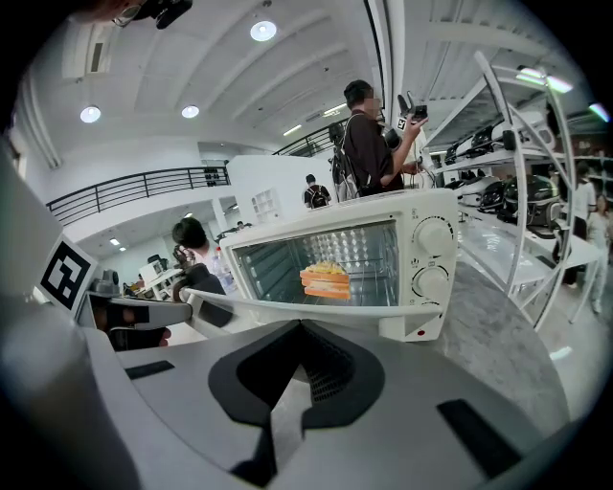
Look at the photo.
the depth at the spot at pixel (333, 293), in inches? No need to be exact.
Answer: That's 11in.
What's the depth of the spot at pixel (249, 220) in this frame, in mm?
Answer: Roughly 4435mm from the viewpoint.
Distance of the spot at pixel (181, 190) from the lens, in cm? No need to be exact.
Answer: 321cm from the camera.
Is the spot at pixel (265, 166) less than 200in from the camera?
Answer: Yes
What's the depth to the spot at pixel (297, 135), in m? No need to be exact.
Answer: Maybe 4.82m.
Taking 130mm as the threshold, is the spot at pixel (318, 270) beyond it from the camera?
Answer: Yes
